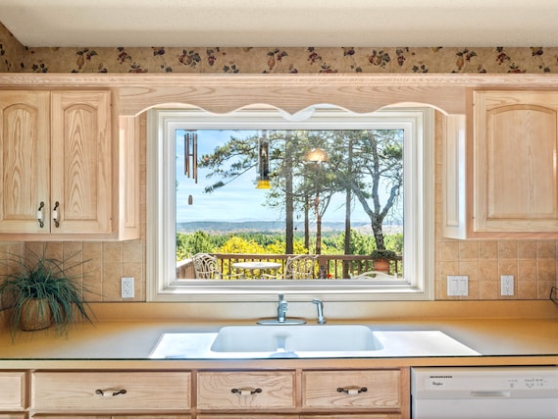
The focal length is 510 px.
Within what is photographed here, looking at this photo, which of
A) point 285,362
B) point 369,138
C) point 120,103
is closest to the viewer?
point 285,362

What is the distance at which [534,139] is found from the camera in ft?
7.61

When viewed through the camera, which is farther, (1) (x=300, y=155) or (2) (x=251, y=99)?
(1) (x=300, y=155)

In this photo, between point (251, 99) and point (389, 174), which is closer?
point (251, 99)

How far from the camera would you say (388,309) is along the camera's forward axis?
2661 mm

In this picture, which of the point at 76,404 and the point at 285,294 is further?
the point at 285,294

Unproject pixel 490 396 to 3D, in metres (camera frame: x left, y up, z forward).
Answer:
(-0.82, -0.73, 1.99)

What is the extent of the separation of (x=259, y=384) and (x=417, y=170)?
1417mm

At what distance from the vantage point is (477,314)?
2.65 meters

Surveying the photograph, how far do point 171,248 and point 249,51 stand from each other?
1.14 meters

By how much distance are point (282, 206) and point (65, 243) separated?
1.16 meters

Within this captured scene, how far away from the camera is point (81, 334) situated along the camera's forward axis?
239 cm

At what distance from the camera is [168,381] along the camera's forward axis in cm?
202

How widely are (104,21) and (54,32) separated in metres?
0.29

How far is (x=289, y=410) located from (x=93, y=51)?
2.00 m

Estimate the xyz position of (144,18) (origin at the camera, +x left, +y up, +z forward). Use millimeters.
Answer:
(637, 907, 2455)

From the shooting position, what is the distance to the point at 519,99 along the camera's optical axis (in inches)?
91.5

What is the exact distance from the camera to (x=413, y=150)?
2775 mm

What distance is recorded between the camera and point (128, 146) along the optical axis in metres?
2.55

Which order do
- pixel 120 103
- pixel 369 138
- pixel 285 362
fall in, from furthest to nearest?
pixel 369 138, pixel 120 103, pixel 285 362

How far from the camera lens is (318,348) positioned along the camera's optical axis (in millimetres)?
2536

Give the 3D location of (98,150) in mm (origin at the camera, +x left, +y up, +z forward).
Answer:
(815, 266, 2343)

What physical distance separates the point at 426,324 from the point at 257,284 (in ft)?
3.03
